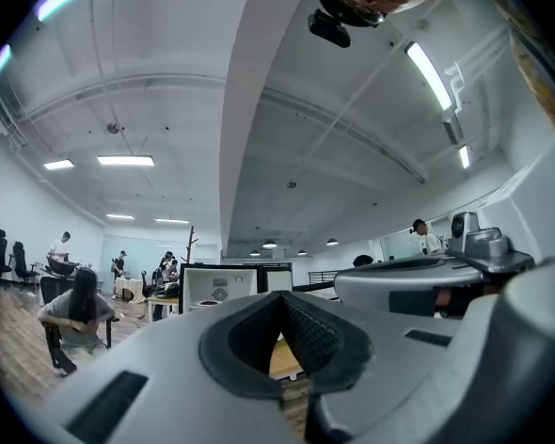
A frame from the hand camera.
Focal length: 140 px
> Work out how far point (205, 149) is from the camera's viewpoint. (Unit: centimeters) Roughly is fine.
Point (205, 149) sits about 255 centimeters away.
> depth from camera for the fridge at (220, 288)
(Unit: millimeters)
It's roughly 789 millimeters from the lens.
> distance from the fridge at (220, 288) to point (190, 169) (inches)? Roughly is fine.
~131 inches
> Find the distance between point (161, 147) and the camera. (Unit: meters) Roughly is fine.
The camera is 2.25 meters from point (161, 147).
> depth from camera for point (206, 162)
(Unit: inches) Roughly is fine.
I'd estimate 114 inches.
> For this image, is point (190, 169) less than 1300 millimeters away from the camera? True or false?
false
